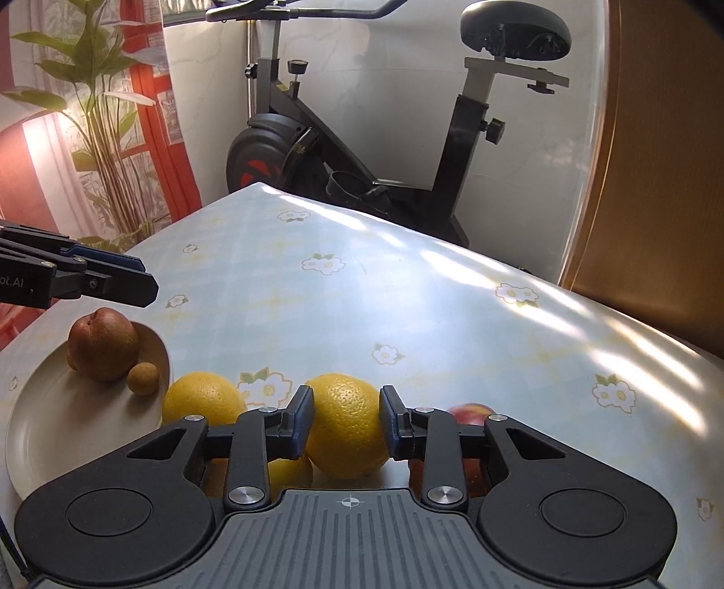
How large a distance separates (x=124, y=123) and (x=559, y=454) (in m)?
0.905

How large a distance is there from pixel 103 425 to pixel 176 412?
4.37 inches

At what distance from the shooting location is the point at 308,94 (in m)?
1.036

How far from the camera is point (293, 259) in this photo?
37.3cm

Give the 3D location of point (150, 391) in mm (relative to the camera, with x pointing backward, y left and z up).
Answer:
(-231, 157, -58)

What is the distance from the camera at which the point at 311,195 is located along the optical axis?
91.3 cm

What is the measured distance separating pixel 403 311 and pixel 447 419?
20.7 cm

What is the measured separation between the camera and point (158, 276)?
0.374 m

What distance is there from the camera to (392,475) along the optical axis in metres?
0.187

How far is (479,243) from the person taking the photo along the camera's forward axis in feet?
3.369

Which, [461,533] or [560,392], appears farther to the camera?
[560,392]

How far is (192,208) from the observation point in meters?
0.826

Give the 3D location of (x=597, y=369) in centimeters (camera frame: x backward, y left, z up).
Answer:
(-22.6, -21.0, -4.3)

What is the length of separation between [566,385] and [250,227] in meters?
0.420

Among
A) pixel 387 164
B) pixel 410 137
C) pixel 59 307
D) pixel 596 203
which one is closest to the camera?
pixel 596 203

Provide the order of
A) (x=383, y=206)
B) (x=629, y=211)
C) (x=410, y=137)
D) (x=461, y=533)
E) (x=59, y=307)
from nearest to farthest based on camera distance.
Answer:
(x=461, y=533), (x=629, y=211), (x=59, y=307), (x=383, y=206), (x=410, y=137)

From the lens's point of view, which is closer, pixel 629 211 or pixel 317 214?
pixel 629 211

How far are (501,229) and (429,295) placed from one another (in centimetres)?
79.6

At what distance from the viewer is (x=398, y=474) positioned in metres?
0.187

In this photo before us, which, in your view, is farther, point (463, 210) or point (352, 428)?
point (463, 210)

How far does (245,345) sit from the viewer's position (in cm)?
28.0

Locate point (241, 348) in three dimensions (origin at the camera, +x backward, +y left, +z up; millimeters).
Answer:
(-278, 91, -26)

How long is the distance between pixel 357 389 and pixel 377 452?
30 millimetres
